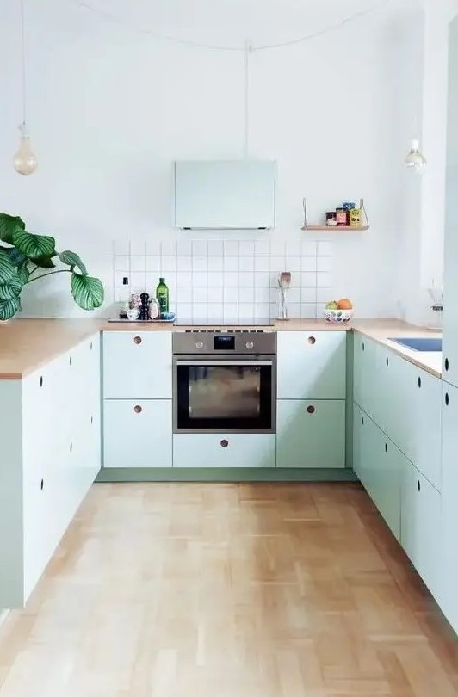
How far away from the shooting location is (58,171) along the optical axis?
14.7 feet

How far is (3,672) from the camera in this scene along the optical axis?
215 cm

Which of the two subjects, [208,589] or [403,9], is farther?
[403,9]

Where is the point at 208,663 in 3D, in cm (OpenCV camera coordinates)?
(-6, 95, 222)

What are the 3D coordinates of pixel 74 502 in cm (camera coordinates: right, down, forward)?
(-66, 66, 313)

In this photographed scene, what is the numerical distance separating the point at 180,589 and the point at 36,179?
280 cm

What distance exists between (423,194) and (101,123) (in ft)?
6.48

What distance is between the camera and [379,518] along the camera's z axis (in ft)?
11.6

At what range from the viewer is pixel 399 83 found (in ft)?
14.6

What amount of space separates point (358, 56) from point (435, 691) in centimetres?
364

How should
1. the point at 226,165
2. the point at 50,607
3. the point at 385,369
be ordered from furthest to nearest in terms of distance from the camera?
the point at 226,165 > the point at 385,369 > the point at 50,607

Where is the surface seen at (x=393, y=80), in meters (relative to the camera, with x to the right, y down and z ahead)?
(1.00, -1.63, 4.47)

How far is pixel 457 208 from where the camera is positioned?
2145 millimetres

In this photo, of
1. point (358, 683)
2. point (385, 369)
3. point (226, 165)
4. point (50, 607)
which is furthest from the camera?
point (226, 165)

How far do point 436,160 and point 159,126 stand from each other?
166cm

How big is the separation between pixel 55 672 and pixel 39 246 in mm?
2480

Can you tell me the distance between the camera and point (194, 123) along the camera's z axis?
14.7ft

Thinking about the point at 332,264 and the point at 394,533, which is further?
the point at 332,264

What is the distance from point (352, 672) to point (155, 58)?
3640 mm

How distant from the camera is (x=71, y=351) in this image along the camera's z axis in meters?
3.15

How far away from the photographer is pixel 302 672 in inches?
85.2

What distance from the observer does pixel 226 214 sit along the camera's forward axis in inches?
164

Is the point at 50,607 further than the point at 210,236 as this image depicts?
No
